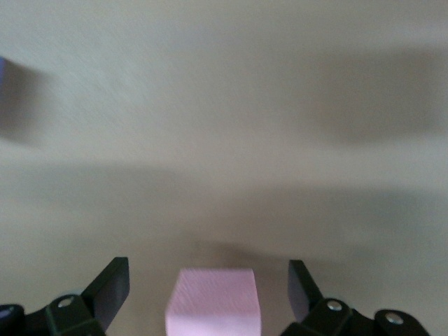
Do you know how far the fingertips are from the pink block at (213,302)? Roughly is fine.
around 2 cm
